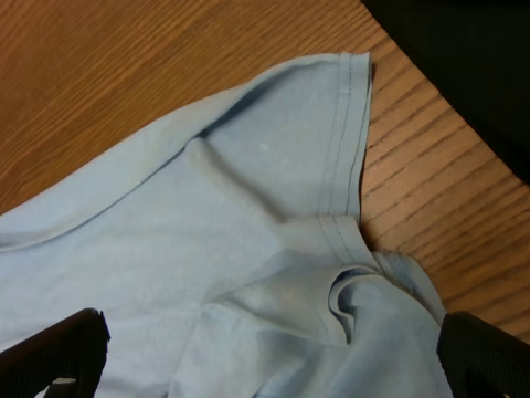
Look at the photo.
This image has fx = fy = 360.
**Question:** How much do the fingers need to go left or right to get in line with the black garment at (x=522, y=61) (millimetres)?
**Answer:** Right 114 mm.

**Question:** Which way, up or down in the wrist camera picture, should the jaws move so they point straight at the black garment at (x=522, y=61)?
**Answer:** Up.

**Question:** Robot self-check: advance 200 mm in gripper direction; still short of the black garment at (x=522, y=61)?
**Answer:** No.

